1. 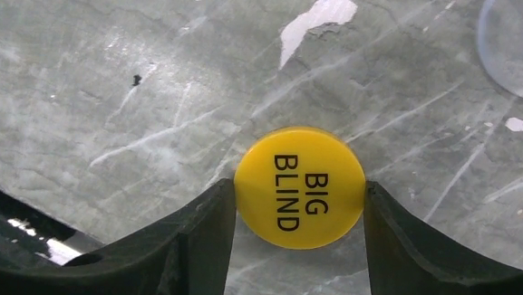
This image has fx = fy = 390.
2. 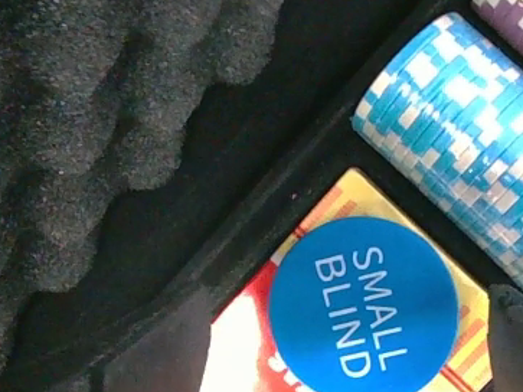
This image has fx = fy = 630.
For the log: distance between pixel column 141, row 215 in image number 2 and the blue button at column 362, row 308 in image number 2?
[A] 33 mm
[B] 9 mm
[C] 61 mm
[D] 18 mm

[C]

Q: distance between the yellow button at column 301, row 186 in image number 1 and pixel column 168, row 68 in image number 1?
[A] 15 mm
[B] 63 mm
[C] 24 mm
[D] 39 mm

[B]

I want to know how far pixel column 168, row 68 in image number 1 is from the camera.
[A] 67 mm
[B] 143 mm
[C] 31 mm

[B]

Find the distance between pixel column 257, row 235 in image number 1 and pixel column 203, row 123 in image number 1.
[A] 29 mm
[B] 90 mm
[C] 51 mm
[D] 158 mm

[C]

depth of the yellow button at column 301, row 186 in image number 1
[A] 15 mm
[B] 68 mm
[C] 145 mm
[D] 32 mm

[C]

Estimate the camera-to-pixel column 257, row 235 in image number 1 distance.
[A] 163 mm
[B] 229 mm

[A]

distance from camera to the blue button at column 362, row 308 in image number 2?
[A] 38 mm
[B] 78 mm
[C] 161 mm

[C]

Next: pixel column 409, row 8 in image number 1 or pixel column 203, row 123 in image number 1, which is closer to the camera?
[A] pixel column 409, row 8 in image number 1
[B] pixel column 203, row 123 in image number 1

[A]

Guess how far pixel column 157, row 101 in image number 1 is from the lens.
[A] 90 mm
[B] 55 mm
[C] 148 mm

[C]

